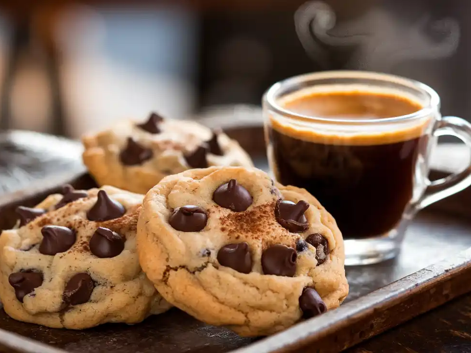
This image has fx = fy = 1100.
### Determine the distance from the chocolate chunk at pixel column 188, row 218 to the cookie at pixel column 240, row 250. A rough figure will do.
22 millimeters

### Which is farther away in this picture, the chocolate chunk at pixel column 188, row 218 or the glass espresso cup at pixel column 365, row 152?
the glass espresso cup

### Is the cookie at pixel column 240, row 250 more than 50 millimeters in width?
yes

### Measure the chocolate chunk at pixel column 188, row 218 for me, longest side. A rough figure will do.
14 millimeters

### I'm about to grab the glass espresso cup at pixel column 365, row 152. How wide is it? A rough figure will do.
87 millimeters

